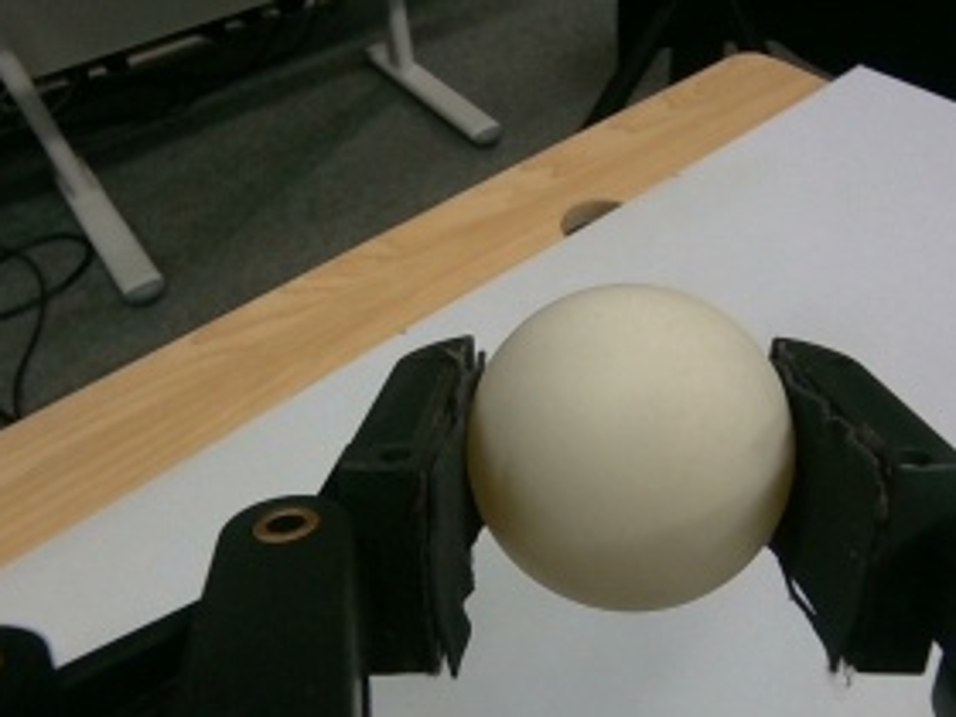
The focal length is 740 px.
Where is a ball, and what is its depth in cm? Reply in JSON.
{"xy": [629, 428], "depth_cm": 8.4}
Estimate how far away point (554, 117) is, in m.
1.626
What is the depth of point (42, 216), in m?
1.459
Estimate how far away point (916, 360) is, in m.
0.355
